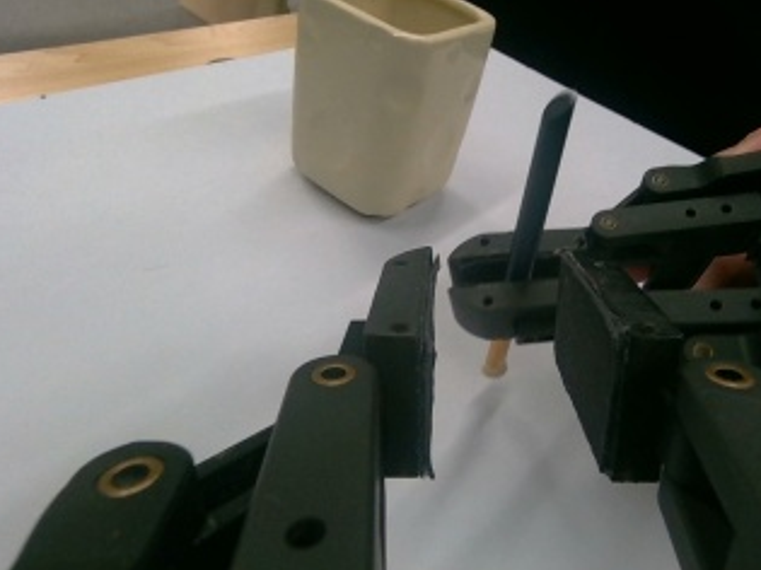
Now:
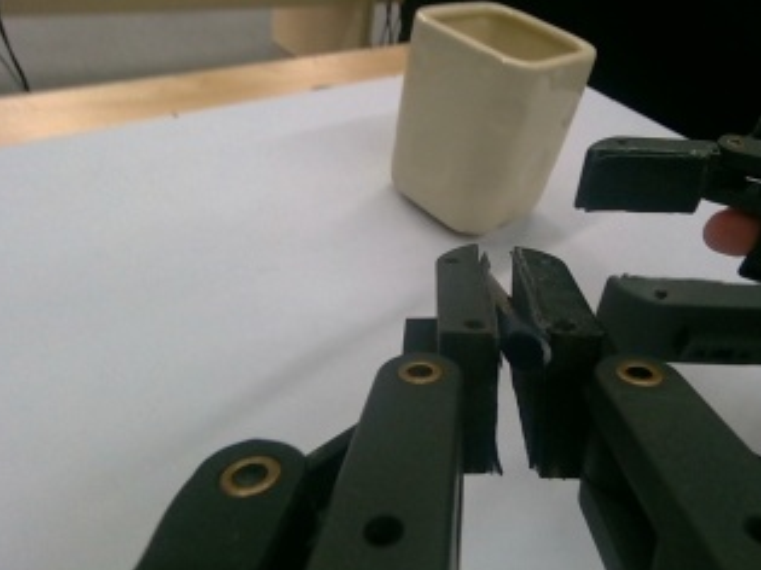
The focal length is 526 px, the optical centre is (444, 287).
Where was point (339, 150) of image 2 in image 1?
[237, 131]
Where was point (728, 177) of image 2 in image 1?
moved
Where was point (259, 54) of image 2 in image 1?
[166, 18]
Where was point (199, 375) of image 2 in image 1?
[77, 392]
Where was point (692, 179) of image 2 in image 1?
moved
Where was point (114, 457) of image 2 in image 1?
out of view
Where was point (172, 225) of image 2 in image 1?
[43, 225]
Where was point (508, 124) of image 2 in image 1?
[406, 102]
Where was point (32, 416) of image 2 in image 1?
out of view
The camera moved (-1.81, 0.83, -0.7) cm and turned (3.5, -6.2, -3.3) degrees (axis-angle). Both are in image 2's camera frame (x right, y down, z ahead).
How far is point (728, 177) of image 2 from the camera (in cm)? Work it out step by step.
Match in image 1: it moved, so can't triangulate
Depth ≈ 16.2 cm
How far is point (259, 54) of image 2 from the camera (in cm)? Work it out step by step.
Match in image 1: (166, 18)
Lens distortion: small
Without the rotation = (166, 18) rotated by (-3.5, 6.2, 3.3) degrees = (255, 56)
Parallax in x = 255 − 259 = -4 px, too small to triangulate
Depth ≈ 218.7 cm
